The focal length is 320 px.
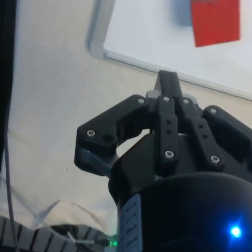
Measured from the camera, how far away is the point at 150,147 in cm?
15.3

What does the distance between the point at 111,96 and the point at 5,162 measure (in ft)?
0.895

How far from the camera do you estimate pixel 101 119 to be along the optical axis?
169 mm

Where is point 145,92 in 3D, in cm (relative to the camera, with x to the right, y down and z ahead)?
(2.9, -5.1, 48.2)

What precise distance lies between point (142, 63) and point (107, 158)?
0.998 feet

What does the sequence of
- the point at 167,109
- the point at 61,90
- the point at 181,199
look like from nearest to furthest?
1. the point at 181,199
2. the point at 167,109
3. the point at 61,90

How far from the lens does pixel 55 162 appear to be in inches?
23.92

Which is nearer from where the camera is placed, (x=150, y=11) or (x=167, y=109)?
(x=167, y=109)

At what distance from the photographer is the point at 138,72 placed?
0.460 metres

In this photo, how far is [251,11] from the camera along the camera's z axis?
0.385 m

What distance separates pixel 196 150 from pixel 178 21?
285 mm

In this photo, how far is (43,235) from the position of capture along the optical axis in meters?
0.818

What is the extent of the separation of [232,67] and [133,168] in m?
0.346

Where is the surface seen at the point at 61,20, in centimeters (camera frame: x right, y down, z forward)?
(-8.2, -13.5, 41.3)

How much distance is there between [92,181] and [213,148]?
51.9 cm

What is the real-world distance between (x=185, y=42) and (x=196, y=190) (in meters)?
0.335

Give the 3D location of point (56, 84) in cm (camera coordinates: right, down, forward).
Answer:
(-10.4, -6.2, 48.3)

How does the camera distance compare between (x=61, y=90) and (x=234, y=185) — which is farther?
(x=61, y=90)

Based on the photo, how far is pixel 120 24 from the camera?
405mm

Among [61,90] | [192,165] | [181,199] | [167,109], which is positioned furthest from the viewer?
[61,90]

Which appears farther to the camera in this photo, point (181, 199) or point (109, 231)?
point (109, 231)

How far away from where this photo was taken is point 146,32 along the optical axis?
41.1 centimetres

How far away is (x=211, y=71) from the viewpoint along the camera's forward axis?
0.445m
